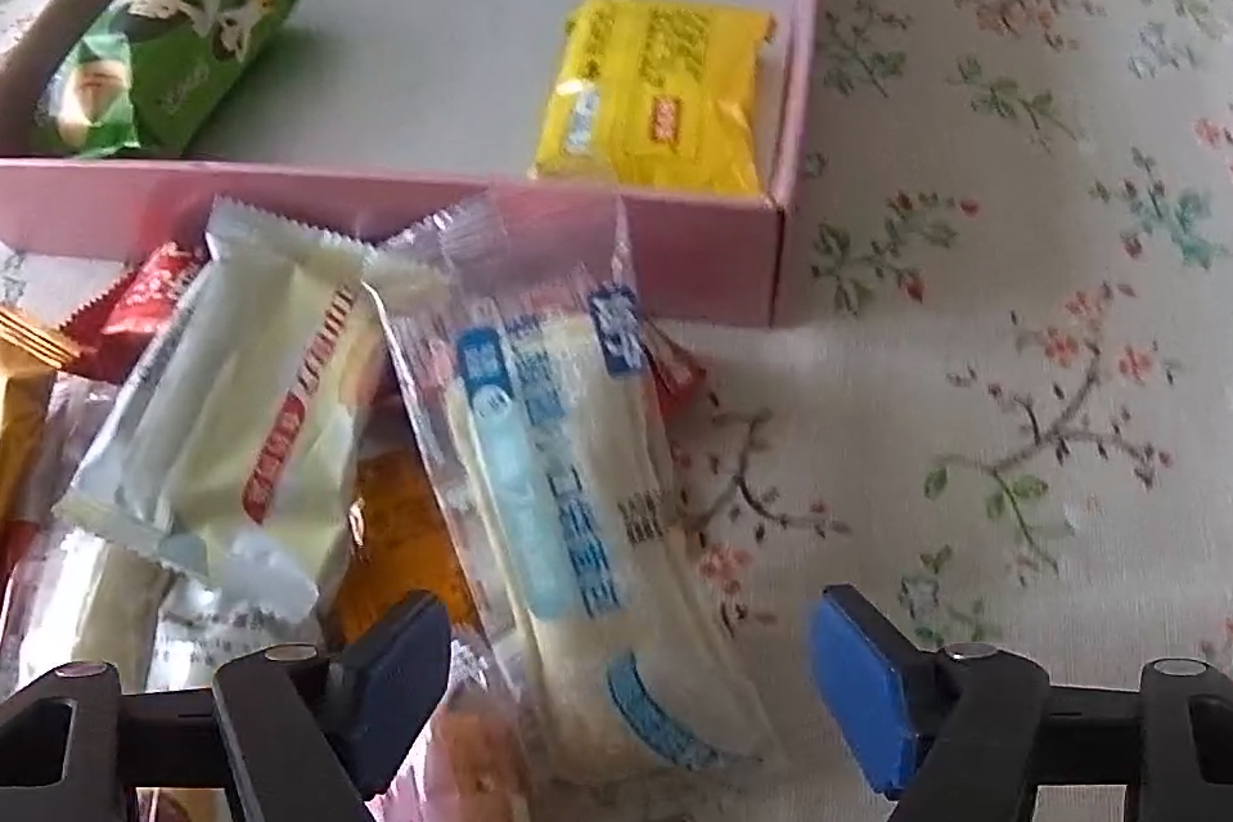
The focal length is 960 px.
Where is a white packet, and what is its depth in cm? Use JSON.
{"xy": [507, 299], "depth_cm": 17.1}
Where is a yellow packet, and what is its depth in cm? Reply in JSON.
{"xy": [649, 102], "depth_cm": 23.8}
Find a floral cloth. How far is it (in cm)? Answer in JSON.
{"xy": [1115, 380], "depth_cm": 21.0}
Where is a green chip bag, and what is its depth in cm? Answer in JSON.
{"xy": [143, 79], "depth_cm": 24.2}
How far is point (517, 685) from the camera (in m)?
0.17
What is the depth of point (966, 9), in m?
0.28
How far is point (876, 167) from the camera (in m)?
0.25
